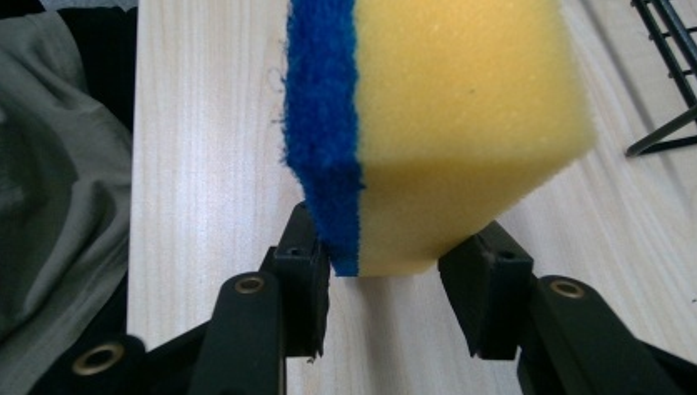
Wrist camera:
camera to the spot at pixel column 165, row 282 distance pls
A) 147 mm B) 91 mm
A
Tell me how far into the scene the spot at pixel column 32, row 190 sits, measured from the camera.
A) 818 mm B) 434 mm C) 230 mm D) 1540 mm
C
Determine the distance from the spot at pixel column 165, row 282 to the spot at pixel column 92, row 255.
A) 130 mm B) 74 mm
A
Based on this photo, what's the distance between the spot at pixel column 584, row 35 and the spot at pixel column 32, row 190?
A) 335 mm B) 590 mm
A
Report the depth value at the spot at pixel column 92, row 255.
A) 134 mm B) 42 mm C) 75 mm D) 237 mm
D
Compute the norm of the vector from the spot at pixel column 382, row 114 to the spot at pixel column 240, row 252.
A) 126 mm B) 42 mm C) 72 mm
A
